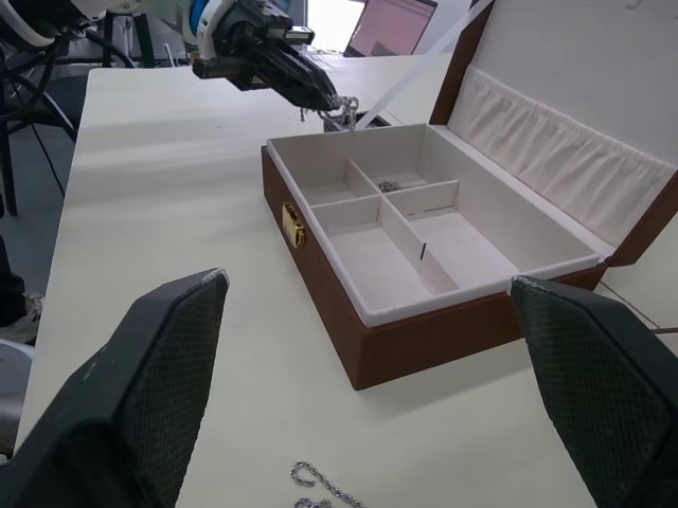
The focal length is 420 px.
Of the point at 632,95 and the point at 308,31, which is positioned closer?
the point at 632,95

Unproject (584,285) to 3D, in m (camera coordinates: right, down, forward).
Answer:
(0.156, 0.019, 0.259)

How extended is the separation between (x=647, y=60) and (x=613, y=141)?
49 millimetres

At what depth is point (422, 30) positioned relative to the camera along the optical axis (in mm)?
1017

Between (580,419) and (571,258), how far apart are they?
0.771 ft

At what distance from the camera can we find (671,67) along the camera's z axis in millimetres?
237

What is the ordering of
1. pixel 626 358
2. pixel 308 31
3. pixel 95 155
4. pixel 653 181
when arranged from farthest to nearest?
pixel 95 155
pixel 308 31
pixel 653 181
pixel 626 358

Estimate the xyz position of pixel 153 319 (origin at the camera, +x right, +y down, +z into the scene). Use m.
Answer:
(-0.031, 0.011, 0.069)

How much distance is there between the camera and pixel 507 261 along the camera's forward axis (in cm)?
33.2

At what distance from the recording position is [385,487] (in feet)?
0.65

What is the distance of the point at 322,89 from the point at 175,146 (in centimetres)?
24.0

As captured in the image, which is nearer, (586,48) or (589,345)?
(589,345)

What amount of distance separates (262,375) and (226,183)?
228 mm

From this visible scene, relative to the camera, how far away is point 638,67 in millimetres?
252

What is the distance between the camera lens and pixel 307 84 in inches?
11.62

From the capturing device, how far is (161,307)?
72mm

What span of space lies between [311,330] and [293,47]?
0.22 m

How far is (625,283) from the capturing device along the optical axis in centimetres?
32.6

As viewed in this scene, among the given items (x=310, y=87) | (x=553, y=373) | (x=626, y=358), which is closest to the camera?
(x=626, y=358)

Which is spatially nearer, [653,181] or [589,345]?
[589,345]

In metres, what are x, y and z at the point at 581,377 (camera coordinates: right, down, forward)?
(0.044, 0.022, 0.074)

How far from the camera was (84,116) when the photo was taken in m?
0.51

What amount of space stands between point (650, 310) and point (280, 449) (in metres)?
0.28
